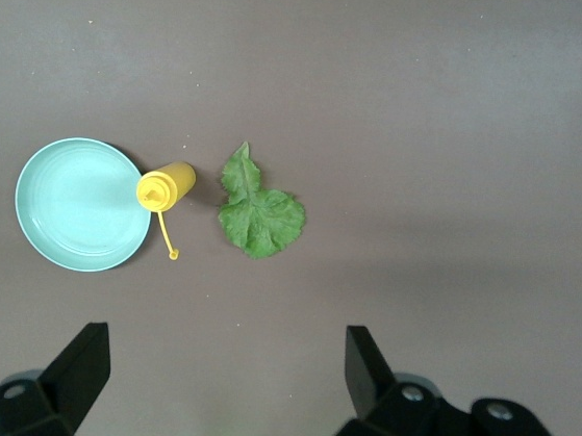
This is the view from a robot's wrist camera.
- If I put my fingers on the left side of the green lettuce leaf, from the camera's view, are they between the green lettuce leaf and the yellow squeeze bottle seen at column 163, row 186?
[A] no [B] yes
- [B]
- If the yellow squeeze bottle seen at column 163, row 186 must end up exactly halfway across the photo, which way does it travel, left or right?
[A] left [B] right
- [B]
